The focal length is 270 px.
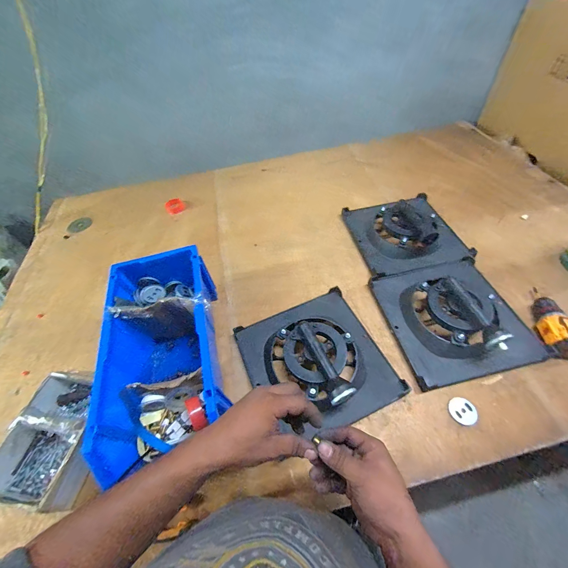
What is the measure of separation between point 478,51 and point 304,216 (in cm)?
103.3

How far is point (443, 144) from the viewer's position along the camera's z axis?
3.765ft

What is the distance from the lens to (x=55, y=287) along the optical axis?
0.76m

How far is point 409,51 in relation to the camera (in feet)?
3.54

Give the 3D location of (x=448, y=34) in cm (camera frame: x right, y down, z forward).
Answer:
(65.8, -99.5, 106.0)

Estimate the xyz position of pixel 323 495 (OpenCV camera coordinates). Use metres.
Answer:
(0.069, 0.367, 0.460)

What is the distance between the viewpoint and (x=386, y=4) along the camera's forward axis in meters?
0.96

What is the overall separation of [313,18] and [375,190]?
0.62 m

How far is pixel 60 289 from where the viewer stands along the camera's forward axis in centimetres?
75.4

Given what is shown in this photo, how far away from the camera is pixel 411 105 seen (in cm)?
119.5

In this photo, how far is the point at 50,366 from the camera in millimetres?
634

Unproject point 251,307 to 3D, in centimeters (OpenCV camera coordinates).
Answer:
(-8.7, 6.3, 71.1)

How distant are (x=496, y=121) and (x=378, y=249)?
933 mm

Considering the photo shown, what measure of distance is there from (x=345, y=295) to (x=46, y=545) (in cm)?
64.6

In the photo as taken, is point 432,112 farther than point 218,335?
Yes

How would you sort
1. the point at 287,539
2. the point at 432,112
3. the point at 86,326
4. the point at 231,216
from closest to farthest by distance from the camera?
the point at 287,539, the point at 86,326, the point at 231,216, the point at 432,112

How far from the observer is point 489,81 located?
1.13m

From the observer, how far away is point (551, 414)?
0.51 metres

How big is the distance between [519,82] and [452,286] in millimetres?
1051

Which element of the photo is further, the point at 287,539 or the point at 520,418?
the point at 520,418

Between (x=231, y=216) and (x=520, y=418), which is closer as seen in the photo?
(x=520, y=418)

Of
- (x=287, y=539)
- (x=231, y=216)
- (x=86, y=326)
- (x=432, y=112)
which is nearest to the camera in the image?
(x=287, y=539)

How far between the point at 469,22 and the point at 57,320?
1.76 meters
